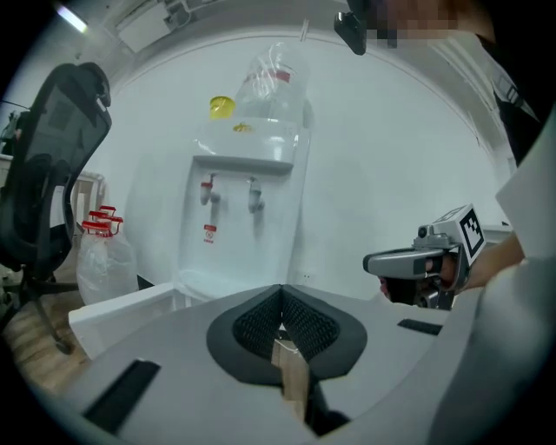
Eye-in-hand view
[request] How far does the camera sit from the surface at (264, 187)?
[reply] About 11.6 inches.
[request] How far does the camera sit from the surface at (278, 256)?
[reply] About 10.7 inches.
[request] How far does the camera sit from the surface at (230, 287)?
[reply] About 10.9 inches.
